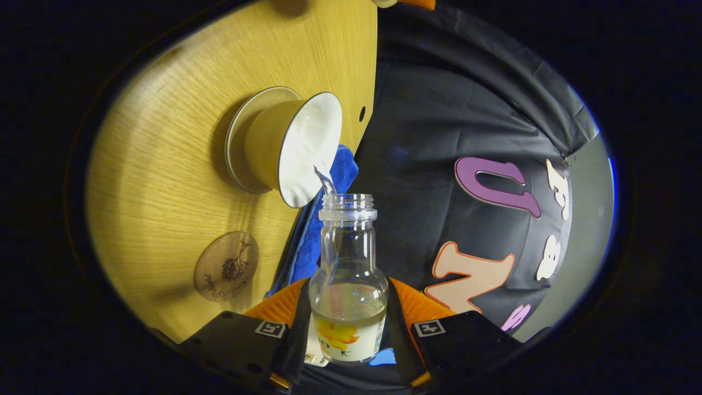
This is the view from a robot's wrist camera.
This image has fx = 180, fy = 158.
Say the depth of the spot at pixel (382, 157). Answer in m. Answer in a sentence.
The camera is separated from the spot at pixel (382, 157) by 0.555m.
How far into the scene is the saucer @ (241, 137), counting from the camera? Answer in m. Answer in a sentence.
The saucer @ (241, 137) is at a depth of 0.110m.
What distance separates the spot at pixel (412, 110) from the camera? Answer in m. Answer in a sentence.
The distance between the lens and the spot at pixel (412, 110) is 0.592m.
